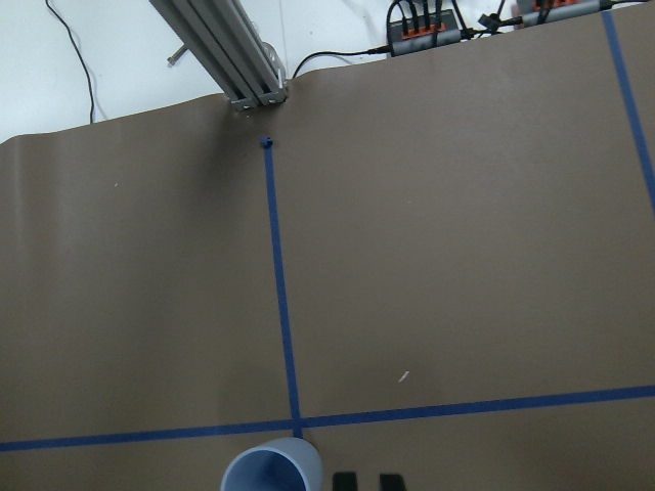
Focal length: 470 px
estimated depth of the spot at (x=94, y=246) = 601 millimeters
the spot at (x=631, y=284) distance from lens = 464 millimeters
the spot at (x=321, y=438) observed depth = 498 millimeters
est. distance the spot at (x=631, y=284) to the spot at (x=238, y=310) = 411 millimeters
